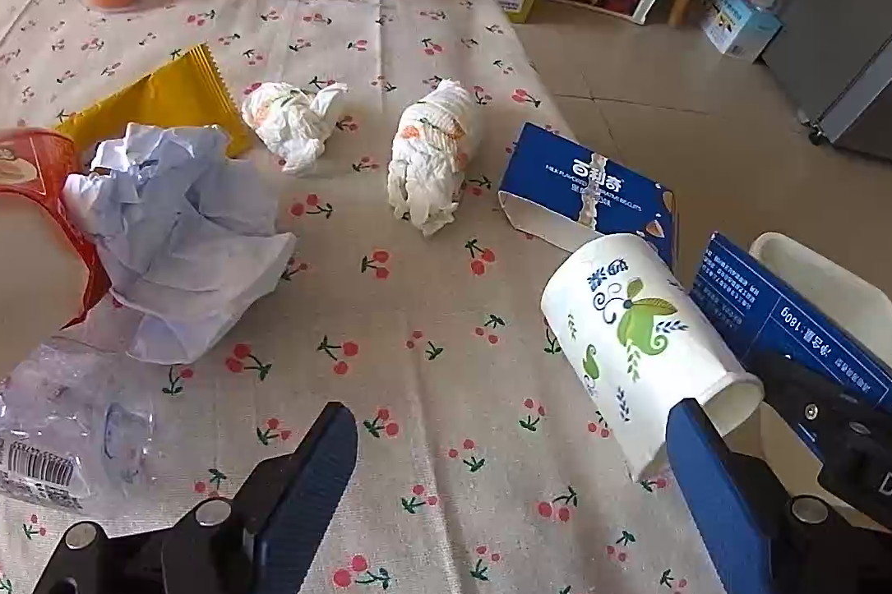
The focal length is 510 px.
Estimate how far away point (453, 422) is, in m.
0.183
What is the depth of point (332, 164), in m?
0.225
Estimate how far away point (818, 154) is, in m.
1.053
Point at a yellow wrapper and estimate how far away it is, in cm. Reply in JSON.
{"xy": [168, 99], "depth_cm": 18.3}
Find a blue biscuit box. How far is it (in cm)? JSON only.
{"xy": [588, 189], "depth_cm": 24.8}
